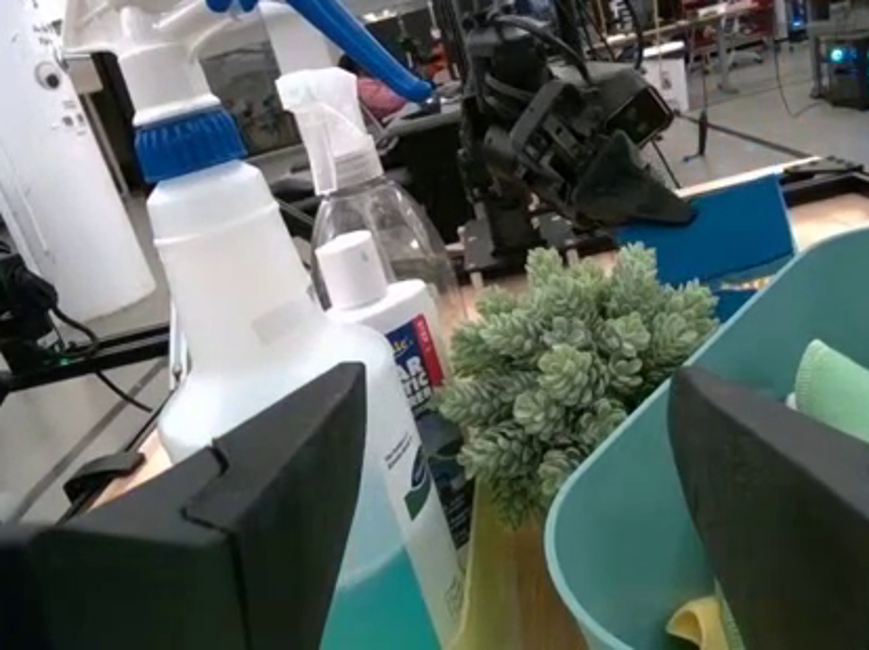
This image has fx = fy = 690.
Where is the green cloth seen at x=849, y=399 left-right relative to the gripper fingers, and how far (meters)?
0.124 m to the right

How much distance separates the camera from the green cloth seen at x=849, y=399 (meters)?
0.233 m

how about the green cloth seen at x=849, y=399, up or down from the gripper's centerline in the gripper cam?
Down

